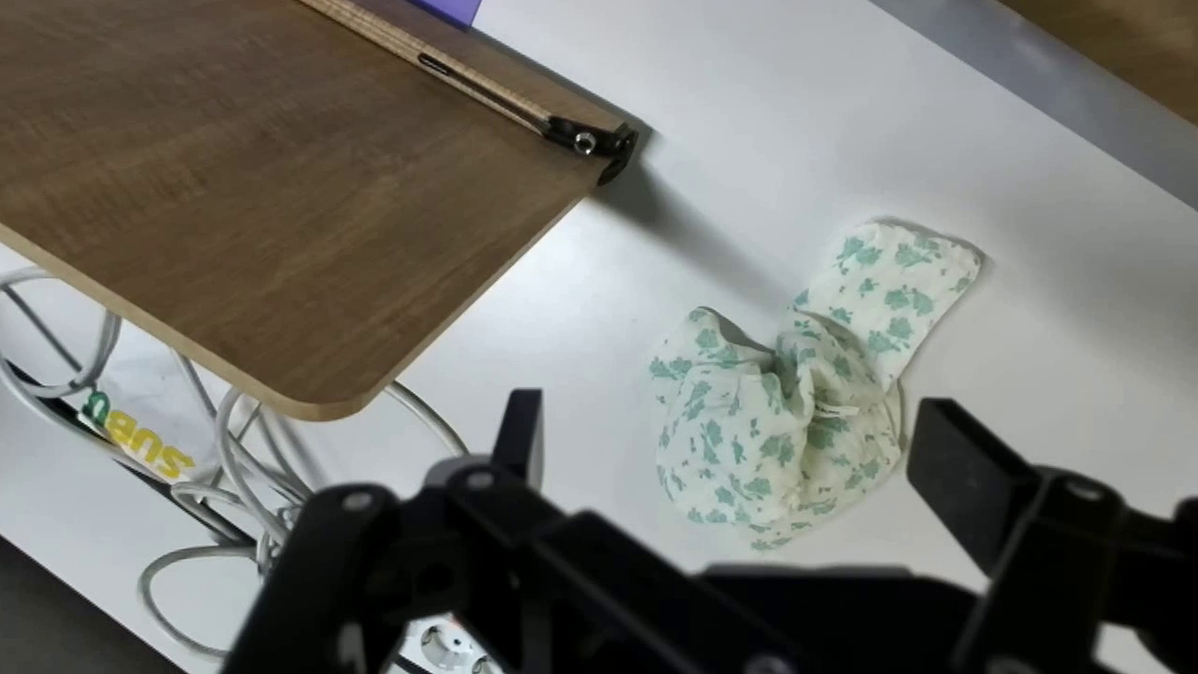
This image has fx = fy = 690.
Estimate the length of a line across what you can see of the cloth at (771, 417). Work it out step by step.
Actual span ≈ 18.4 cm
Edges: (727, 524), (848, 237)
Apparent span = √((848 − 727)² + (524 − 237)²) = 311 px
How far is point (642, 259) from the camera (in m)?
0.437
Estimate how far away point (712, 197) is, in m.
0.418
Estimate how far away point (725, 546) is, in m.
0.474
